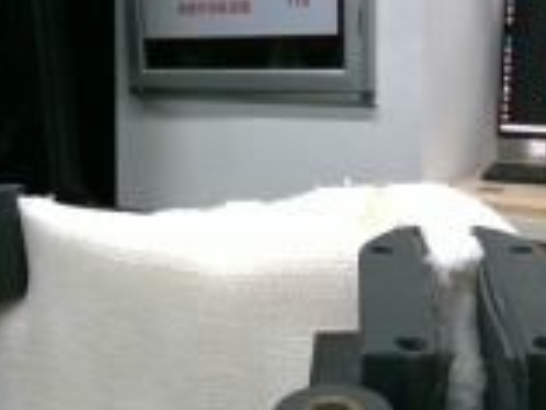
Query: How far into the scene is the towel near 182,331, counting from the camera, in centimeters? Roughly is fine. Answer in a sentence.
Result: Looking through the camera, the towel near 182,331 is about 15 cm away.
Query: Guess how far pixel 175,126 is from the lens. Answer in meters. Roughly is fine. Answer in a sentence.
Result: From the lens, pixel 175,126 is about 1.84 m away.
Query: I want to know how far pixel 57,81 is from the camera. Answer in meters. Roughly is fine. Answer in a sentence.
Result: From where the picture was taken, pixel 57,81 is about 1.60 m away.
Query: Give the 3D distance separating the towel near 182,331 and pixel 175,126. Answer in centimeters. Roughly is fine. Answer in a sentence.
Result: The segment joining the towel near 182,331 and pixel 175,126 has a length of 171 cm.
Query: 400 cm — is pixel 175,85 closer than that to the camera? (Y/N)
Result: Y
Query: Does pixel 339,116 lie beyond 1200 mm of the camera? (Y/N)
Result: Y
